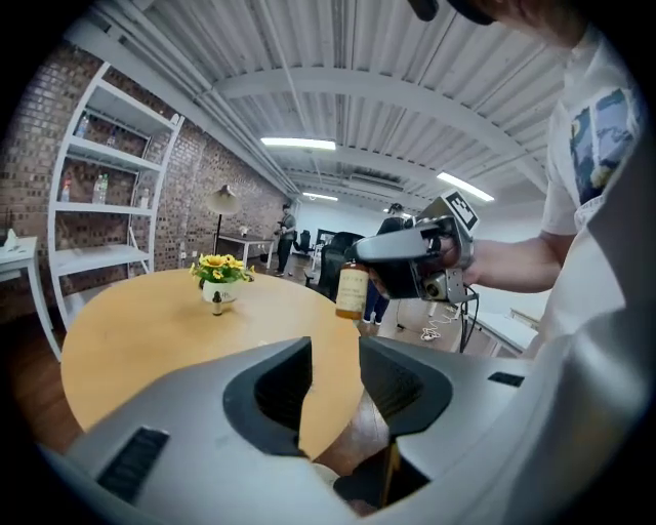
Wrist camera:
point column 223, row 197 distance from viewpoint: 0.54 m
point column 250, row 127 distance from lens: 2.36 m
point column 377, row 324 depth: 2.18 m
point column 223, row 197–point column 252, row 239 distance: 2.78 m
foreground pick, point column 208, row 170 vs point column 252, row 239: point column 208, row 170
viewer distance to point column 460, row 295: 0.16 m
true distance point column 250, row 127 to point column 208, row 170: 1.28 m
